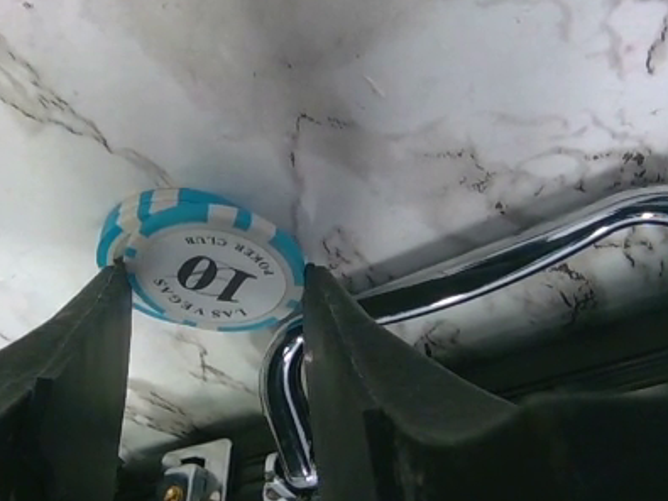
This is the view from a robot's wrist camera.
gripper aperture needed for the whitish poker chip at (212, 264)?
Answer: 1.5 inches
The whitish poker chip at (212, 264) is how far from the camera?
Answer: 5.5 inches
